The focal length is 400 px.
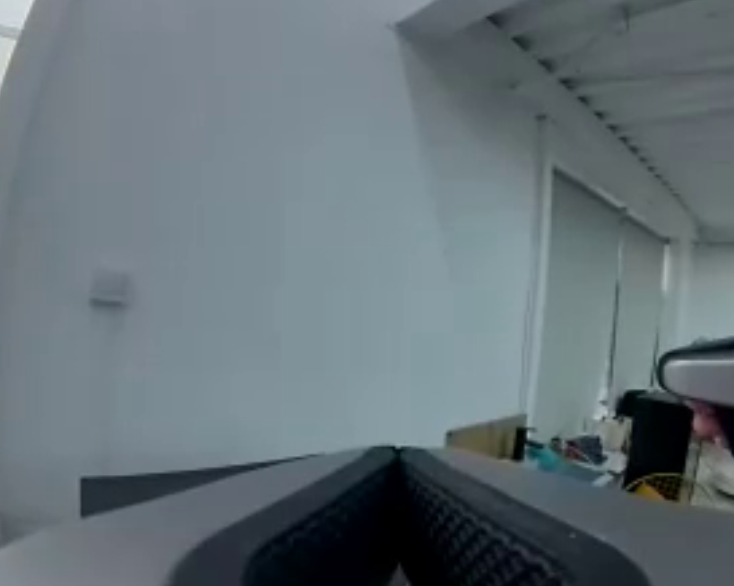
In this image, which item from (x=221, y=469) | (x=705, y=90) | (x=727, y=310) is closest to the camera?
(x=221, y=469)

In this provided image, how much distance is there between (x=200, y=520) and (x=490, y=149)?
2.048m

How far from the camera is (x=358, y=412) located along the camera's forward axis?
1.469m

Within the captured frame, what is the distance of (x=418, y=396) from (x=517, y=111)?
157.9 centimetres

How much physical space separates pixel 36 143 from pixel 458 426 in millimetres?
1856

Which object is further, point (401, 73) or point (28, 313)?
point (401, 73)

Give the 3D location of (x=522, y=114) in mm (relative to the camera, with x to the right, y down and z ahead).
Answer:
(860, -990, 2032)

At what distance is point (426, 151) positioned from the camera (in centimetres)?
159.1

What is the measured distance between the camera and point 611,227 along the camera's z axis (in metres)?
3.055

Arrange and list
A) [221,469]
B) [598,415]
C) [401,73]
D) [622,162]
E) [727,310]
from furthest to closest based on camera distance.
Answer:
[727,310]
[598,415]
[622,162]
[401,73]
[221,469]

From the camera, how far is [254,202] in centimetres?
118.0

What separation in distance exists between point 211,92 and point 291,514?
1.239 metres

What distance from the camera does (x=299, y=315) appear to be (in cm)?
130.3

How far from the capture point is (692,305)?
4148mm

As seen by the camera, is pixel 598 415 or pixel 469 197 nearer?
pixel 469 197

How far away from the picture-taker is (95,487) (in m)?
0.743

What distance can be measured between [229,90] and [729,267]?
18.067 feet

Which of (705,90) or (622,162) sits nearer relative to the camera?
(705,90)

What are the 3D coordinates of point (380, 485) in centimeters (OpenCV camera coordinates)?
(0.3, 5.0, 10.3)

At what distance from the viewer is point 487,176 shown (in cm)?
186.5

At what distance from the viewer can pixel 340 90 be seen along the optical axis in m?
1.320

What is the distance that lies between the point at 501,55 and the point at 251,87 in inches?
54.27

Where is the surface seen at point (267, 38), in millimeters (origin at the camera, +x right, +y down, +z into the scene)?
(-327, -795, 1137)
